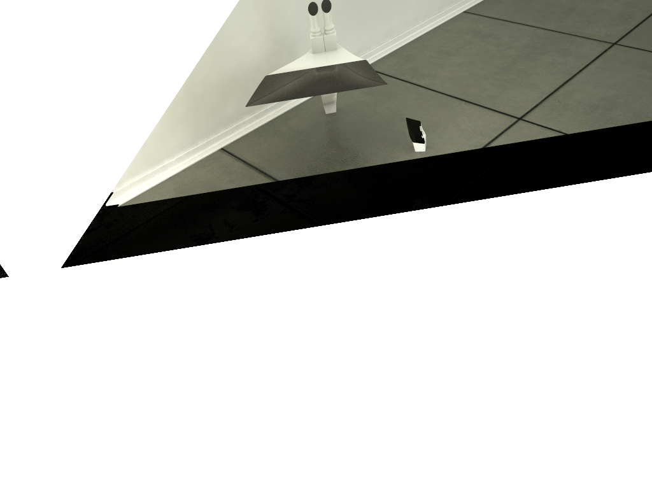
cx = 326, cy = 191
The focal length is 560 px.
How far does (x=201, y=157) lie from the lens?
63.6 inches

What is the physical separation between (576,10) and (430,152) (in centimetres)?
108

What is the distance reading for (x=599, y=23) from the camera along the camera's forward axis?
2.01m

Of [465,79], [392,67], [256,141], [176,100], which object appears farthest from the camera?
[392,67]

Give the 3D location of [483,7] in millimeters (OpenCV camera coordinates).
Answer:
(633, -739, 2258)

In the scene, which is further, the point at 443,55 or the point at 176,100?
the point at 443,55

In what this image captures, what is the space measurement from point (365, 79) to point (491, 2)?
1034 mm

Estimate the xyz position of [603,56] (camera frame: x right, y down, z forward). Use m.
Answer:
(0.90, -0.44, 1.82)

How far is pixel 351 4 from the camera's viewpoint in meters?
1.84

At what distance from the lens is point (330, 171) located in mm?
1494

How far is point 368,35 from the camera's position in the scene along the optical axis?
6.42 ft

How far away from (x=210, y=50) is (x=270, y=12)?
0.23 m

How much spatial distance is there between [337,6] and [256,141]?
1.73 ft

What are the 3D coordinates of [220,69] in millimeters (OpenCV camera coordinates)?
(-296, -342, 1581)

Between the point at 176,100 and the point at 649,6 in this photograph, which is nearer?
the point at 176,100

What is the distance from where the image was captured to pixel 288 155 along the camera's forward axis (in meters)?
1.58

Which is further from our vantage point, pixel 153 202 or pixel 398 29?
pixel 398 29

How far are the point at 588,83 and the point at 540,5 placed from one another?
651 millimetres

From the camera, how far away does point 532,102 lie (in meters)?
1.65

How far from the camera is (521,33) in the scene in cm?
203

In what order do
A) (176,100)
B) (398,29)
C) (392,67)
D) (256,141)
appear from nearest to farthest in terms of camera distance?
(176,100) < (256,141) < (392,67) < (398,29)

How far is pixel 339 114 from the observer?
1725 mm

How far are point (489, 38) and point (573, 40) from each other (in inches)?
10.9
